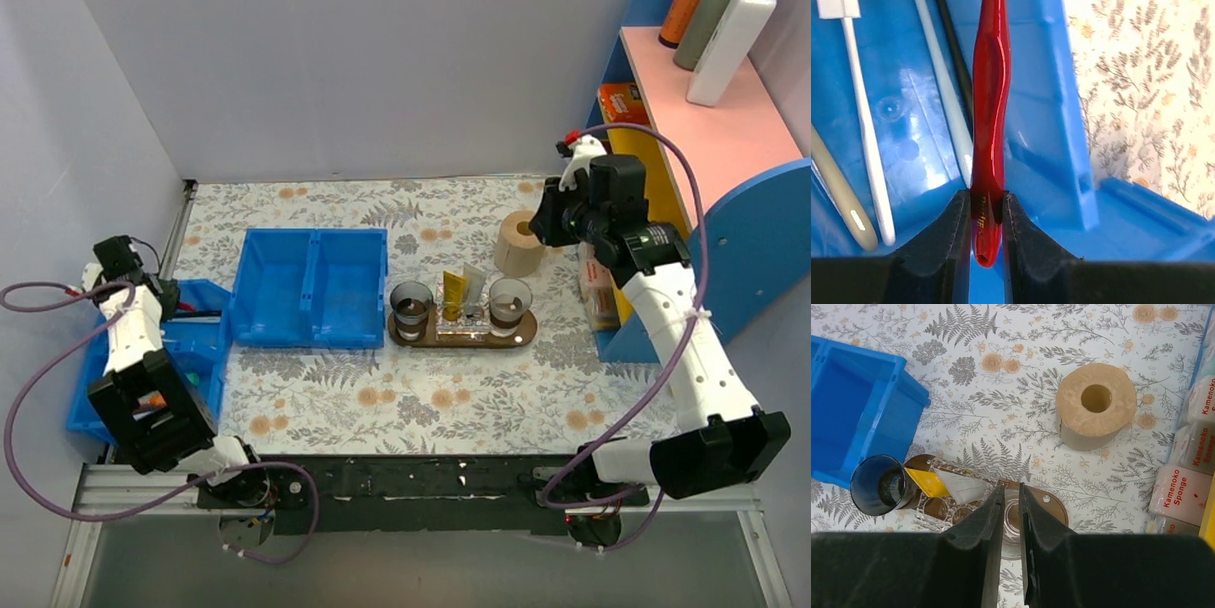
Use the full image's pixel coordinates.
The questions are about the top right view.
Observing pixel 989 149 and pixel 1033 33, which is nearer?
pixel 989 149

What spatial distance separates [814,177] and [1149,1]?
306 millimetres

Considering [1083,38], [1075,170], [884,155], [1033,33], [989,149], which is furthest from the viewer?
[1083,38]

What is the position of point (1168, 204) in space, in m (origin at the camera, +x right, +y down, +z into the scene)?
(0.129, 0.044, 0.284)

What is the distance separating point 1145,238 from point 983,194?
7.15 inches

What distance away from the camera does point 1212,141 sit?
0.413 m

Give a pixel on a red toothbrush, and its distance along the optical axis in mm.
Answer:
(990, 80), 112 mm

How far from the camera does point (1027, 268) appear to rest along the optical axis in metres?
0.066

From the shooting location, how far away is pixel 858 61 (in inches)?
7.82

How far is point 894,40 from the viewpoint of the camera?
0.688 ft

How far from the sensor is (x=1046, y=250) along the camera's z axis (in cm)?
8.2

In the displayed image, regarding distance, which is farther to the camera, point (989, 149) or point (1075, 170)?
point (1075, 170)

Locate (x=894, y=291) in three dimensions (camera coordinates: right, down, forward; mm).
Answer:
(-14, 16, 37)

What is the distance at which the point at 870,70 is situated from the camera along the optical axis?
0.208 metres

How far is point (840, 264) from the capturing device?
0.106ft

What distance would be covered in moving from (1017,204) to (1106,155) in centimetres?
23.2

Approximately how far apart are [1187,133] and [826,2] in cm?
37.0

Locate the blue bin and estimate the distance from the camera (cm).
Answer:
(1055, 147), 17.6 cm

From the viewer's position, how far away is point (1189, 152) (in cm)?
40.0
